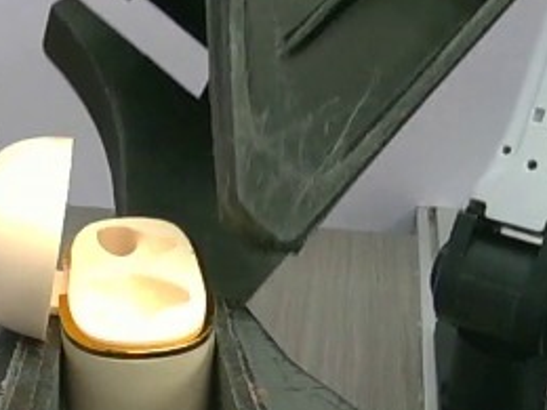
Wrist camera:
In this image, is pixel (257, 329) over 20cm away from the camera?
nope
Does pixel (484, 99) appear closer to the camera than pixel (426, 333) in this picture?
nope
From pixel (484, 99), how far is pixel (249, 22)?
~69.2cm
